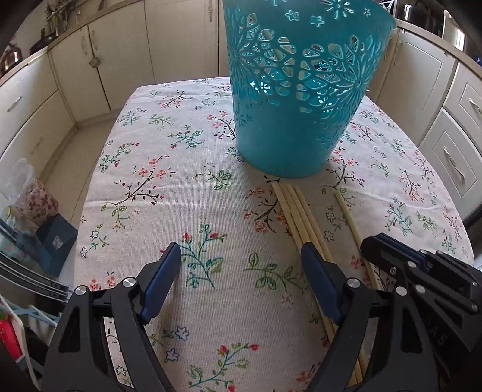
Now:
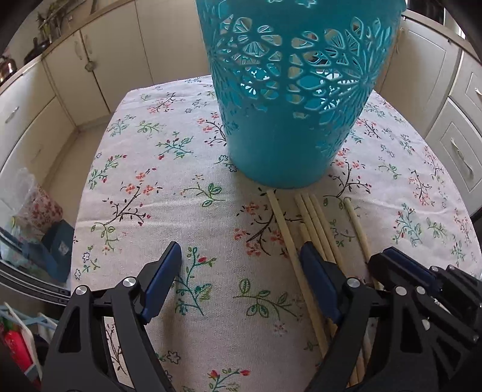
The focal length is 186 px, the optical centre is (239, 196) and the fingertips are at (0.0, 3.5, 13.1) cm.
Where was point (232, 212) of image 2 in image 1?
[241, 194]
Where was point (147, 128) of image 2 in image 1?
[159, 120]
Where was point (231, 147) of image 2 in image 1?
[241, 139]
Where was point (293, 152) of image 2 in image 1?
[298, 142]
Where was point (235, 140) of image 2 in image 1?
[246, 132]
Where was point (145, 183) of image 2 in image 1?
[158, 168]
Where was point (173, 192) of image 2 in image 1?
[185, 176]
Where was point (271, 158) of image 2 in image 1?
[277, 148]
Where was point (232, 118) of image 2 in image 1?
[246, 111]
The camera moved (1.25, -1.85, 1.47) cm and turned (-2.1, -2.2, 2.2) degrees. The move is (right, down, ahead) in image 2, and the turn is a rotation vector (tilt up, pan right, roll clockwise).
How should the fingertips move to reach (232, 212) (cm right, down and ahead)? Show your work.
Match in image 1: (241, 194)
Lens distortion: small
Corrected for the turn = (241, 194) rotated by (2.1, 2.2, -2.2) degrees = (248, 187)
Parallax in y = 187 - 212 = -25 px
Pixels from centre = 187 - 196 = -9 px
Depth = (focal length · move down - pixels from centre · move ahead) / parallax = (186 · (-1.85) - (-9) · 1.47) / (-25) = (-344.1 - (-13.23)) / (-25) = -330.87 / (-25) = 13.2 cm
Right of the camera = (x - centre x) · depth / focal length = (232 - 239) · 13.2 / 186 = -0.5 cm
Down from the camera = (y - centre y) · depth / focal length = (212 - 196) · 13.2 / 186 = 1.1 cm
Offset = (right, down, depth) - fingertips = (-0.5, 1.1, 13.2) - (0.0, 3.5, 13.1) = (-0.5, -2.4, 0.1) cm
Would the fingertips close on that exact spot? no
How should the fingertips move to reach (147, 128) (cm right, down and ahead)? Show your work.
Match in image 1: (159, 120)
Lens distortion: too large to triangulate
Depth ≈ 19.7 cm
Right of the camera ≈ -11.3 cm
Down from the camera ≈ -8.3 cm
Offset = (right, down, depth) - fingertips = (-11.3, -8.3, 19.7) - (0.0, 3.5, 13.1) = (-11.3, -11.8, 6.6) cm
Would the fingertips close on that exact spot? no
